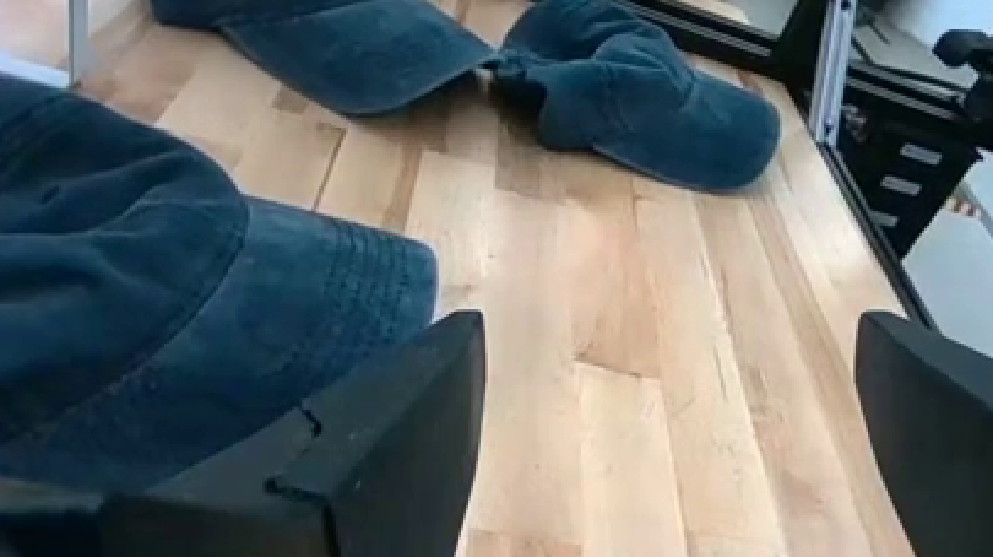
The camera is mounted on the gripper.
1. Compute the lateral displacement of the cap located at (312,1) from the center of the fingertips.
left by 18.9 centimetres
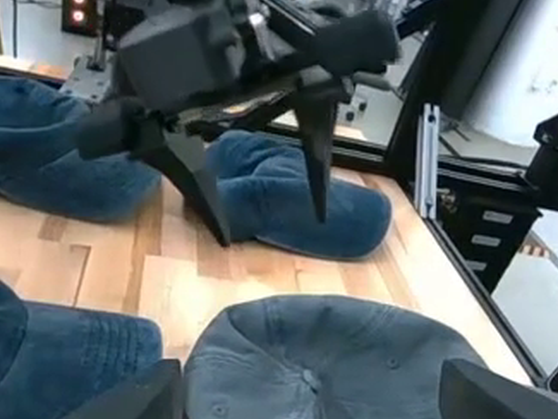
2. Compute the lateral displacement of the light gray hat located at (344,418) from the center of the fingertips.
right by 4.1 centimetres
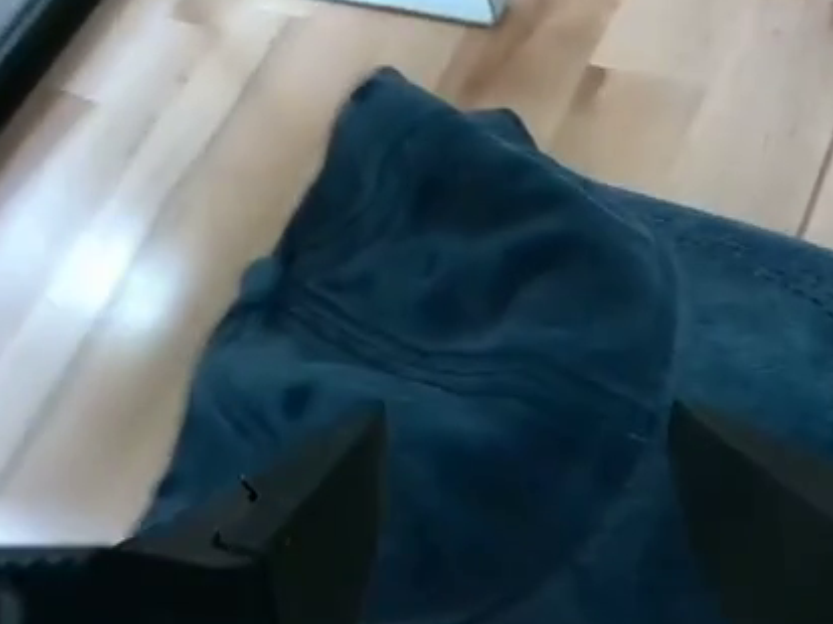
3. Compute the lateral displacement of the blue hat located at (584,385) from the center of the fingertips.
right by 1.4 centimetres
